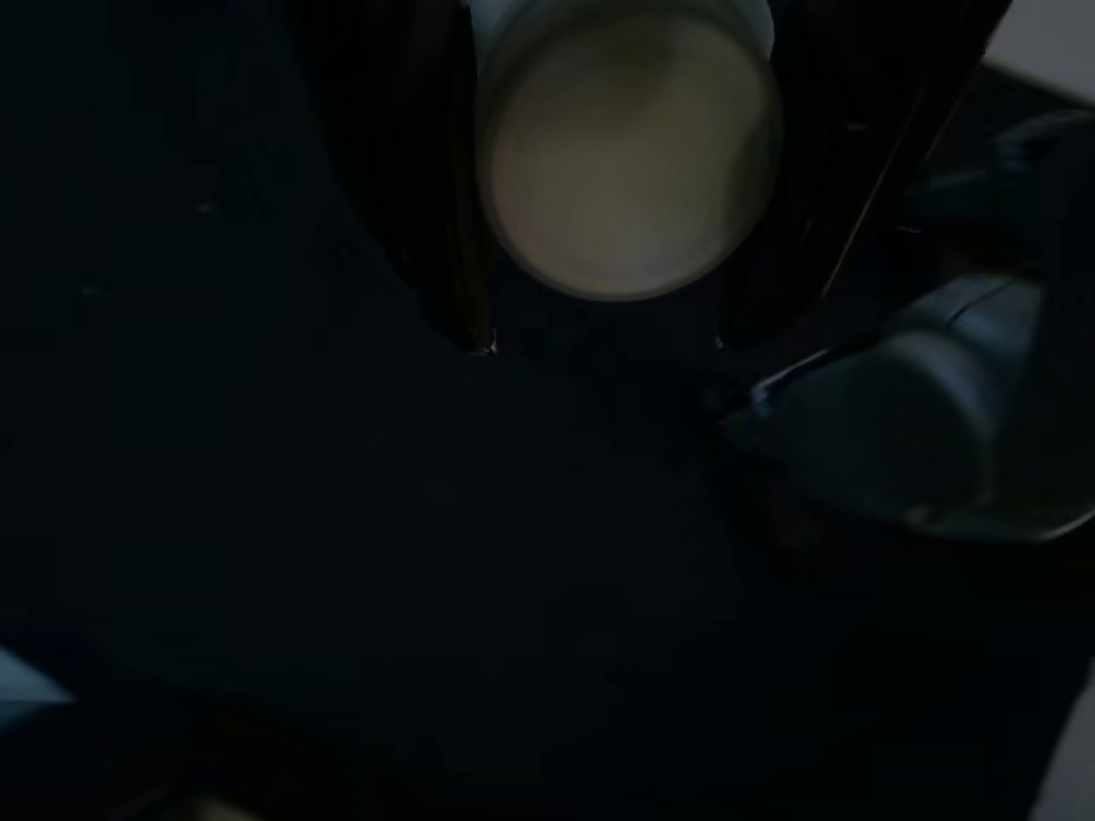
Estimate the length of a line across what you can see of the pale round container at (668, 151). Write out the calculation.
True size: about 3.4 cm
Edge pixels: (476, 151), (779, 151)
Size in pixels = 779 - 476 = 303 px
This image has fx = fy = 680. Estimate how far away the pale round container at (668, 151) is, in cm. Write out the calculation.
Distance = focal length * true size / size in pixels = 680 * 3.4 / 303 = 7.6 cm
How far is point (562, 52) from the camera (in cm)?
6.7
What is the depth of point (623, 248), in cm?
8.3
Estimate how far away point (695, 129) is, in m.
0.073
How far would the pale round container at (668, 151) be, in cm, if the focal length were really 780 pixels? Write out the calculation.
Distance = focal length * true size / size in pixels = 780 * 3.4 / 303 = 8.8 cm
